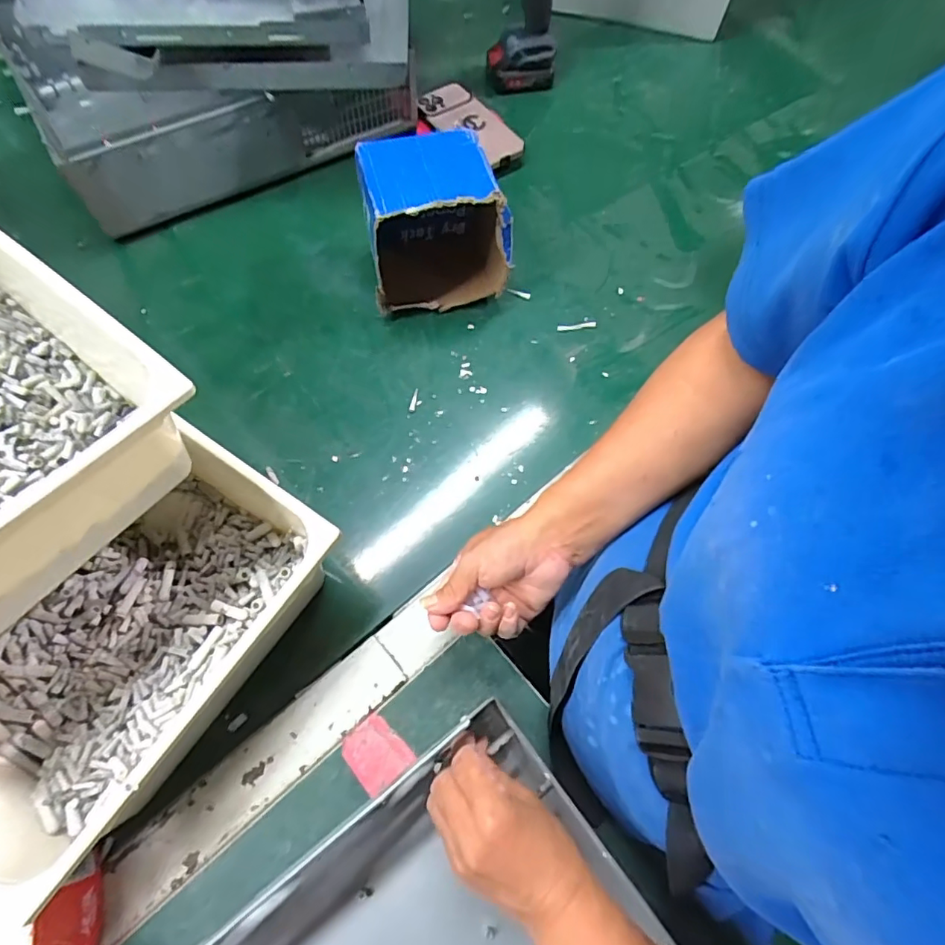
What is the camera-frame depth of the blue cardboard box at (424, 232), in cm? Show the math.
Edges: (435, 132), (435, 312)
Real span across the view ≈ 19.3 cm
Apparent span = 312 - 132 = 180 px
Focal length ≈ 540 px
Distance = focal length · real span / apparent span = 540 · 19.3 / 180 = 57.9 cm
